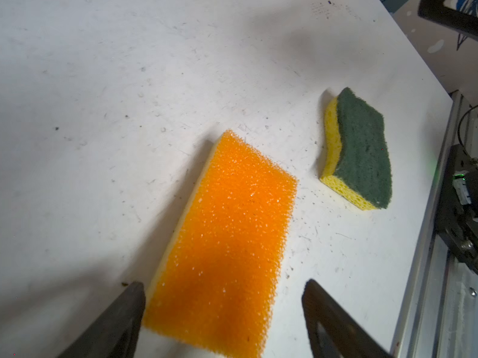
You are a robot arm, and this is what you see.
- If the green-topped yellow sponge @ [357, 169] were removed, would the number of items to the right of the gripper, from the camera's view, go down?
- Yes.
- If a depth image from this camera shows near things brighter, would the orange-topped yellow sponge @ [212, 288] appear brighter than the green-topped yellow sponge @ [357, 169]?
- Yes.
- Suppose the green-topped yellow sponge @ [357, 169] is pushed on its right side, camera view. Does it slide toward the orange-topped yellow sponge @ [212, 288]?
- Yes.
